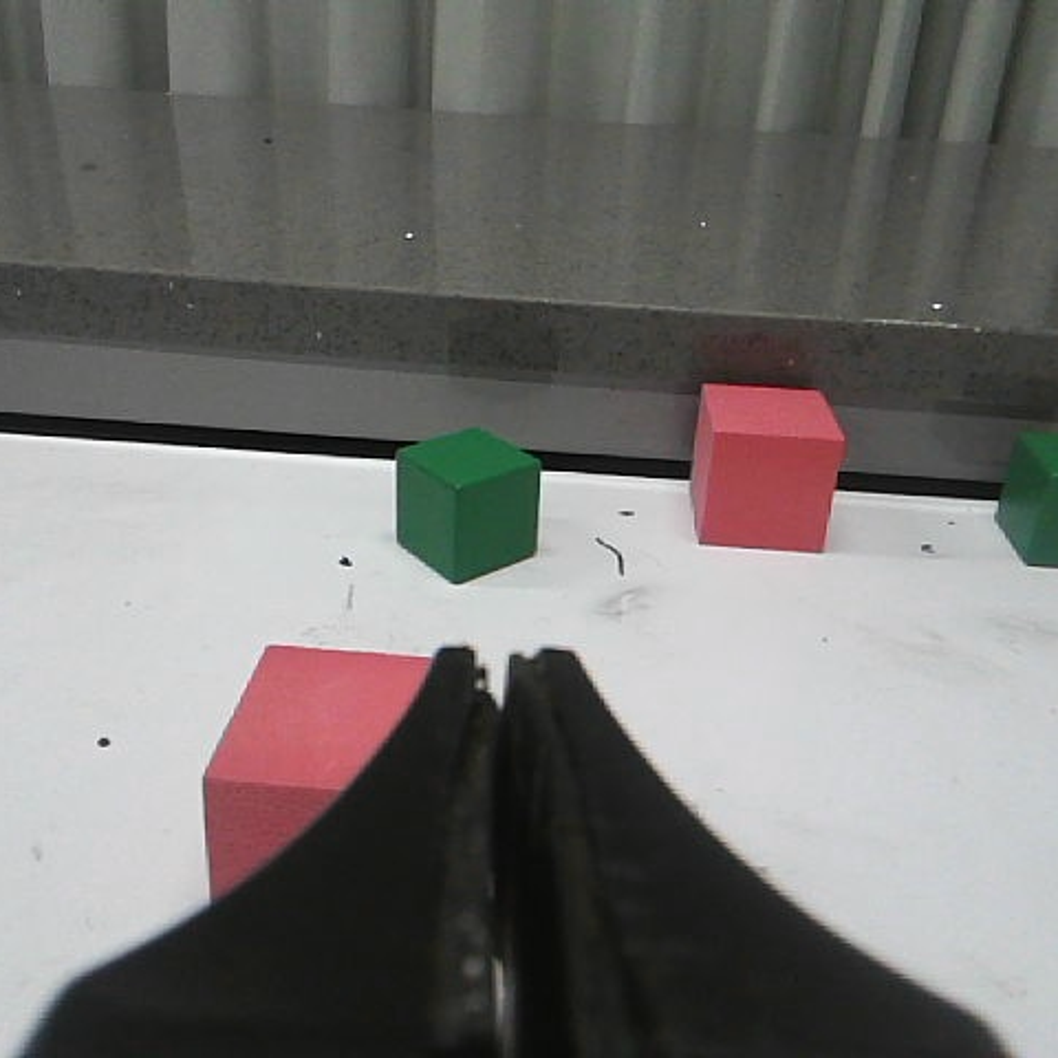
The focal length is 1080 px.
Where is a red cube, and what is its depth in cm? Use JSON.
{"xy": [768, 457], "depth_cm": 49.8}
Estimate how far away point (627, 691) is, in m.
0.418
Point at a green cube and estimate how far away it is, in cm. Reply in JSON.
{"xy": [468, 486], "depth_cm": 46.2}
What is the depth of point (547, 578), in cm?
48.9
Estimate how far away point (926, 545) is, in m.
0.530
